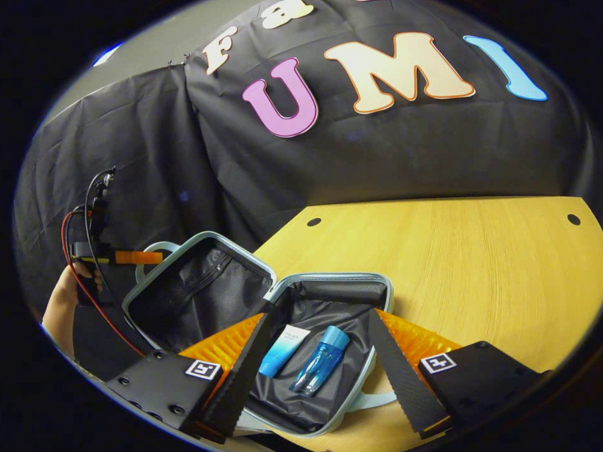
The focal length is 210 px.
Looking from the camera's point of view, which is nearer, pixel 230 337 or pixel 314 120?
pixel 230 337

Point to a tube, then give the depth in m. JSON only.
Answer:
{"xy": [283, 352], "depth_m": 0.324}

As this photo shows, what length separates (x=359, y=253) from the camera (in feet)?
1.735

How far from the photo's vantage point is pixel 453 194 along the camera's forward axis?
53.6cm

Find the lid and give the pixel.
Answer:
(196,295)

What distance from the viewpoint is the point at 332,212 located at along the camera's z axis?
790mm

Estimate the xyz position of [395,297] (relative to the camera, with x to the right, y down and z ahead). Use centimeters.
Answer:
(18.8, 16.5, 35.9)

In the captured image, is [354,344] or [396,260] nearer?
[354,344]

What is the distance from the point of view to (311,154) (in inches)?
27.69

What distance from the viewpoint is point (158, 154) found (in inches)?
29.71

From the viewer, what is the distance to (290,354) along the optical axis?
32.2 centimetres

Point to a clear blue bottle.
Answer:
(320,361)

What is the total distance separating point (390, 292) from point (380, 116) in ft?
1.797

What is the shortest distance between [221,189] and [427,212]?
0.958 m

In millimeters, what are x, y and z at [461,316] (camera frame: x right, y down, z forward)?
(268, 176, 234)

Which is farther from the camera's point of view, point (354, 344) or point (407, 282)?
point (407, 282)

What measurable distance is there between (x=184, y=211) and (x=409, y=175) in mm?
984

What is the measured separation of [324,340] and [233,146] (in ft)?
3.059

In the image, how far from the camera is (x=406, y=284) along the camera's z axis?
374 mm

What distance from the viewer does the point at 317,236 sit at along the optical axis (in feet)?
2.251
